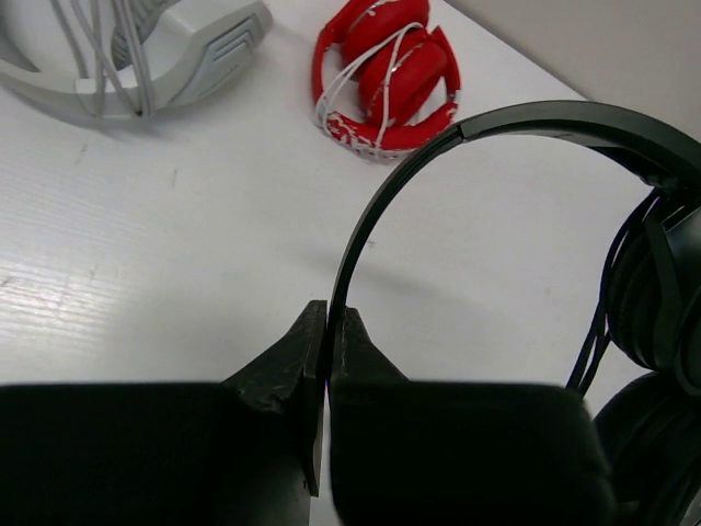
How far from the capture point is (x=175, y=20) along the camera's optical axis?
0.857 ft

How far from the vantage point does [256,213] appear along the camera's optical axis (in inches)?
14.40

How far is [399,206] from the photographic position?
1.425 feet

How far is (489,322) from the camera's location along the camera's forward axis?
47.1cm

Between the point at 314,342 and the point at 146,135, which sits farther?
the point at 146,135

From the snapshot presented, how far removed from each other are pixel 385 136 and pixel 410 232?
0.331 ft

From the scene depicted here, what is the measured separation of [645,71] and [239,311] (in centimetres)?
57.4

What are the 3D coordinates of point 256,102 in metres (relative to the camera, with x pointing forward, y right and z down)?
(0.377, -0.082, -0.145)

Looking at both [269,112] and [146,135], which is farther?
[269,112]

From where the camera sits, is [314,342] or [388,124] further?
[388,124]

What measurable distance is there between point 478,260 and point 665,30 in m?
0.33

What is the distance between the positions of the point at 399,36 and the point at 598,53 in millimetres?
317

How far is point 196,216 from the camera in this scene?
34.3cm

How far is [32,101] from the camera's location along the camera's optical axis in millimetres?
300

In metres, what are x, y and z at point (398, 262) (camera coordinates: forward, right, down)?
(0.426, 0.047, -0.004)

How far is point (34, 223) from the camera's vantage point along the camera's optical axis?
292 millimetres

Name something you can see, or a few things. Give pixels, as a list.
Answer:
- thin headband [379, 209]

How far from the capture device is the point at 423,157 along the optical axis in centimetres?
11.8
